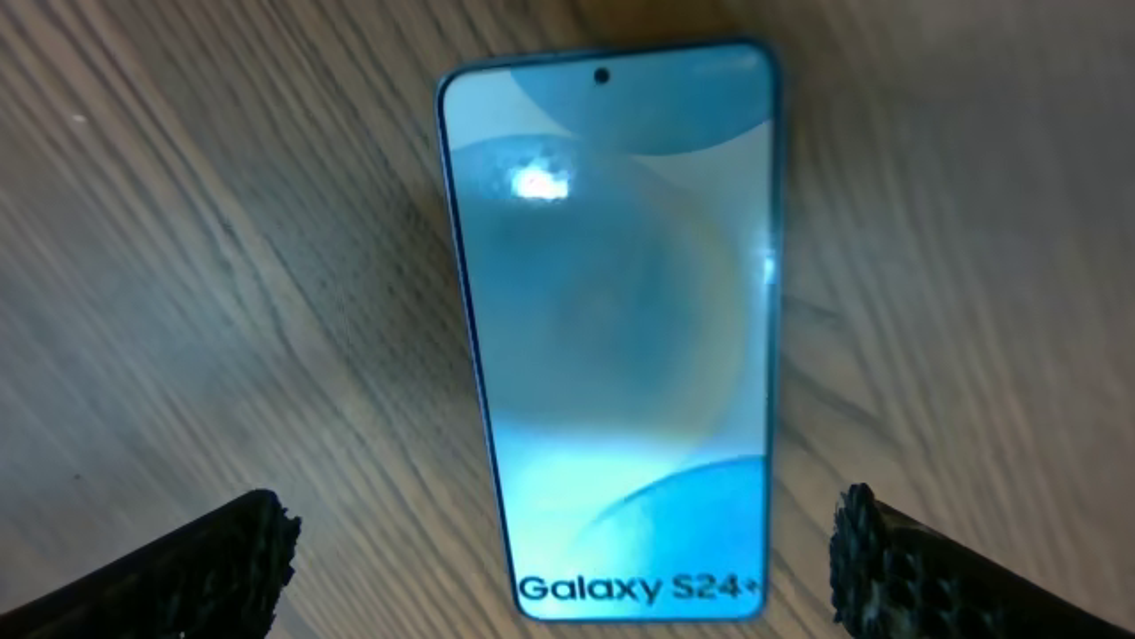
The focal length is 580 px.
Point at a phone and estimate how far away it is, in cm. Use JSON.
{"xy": [612, 158], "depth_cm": 13.0}
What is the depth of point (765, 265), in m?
0.135
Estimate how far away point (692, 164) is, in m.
0.129
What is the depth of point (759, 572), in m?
0.164
